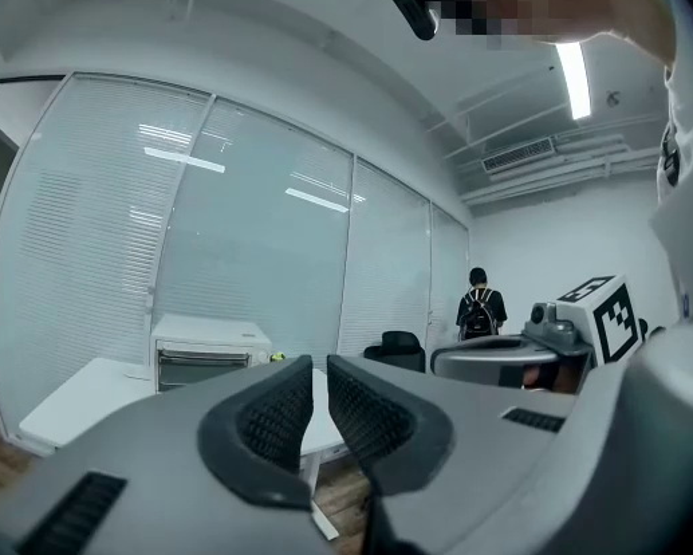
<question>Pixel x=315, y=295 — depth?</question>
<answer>1.16 meters</answer>
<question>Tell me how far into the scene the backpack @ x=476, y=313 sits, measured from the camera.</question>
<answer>1.64 meters</answer>
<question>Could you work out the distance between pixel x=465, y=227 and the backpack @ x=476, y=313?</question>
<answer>1.50 meters</answer>
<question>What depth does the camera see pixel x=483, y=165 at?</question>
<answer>2.06 meters</answer>
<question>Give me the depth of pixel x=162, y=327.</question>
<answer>0.53 meters</answer>
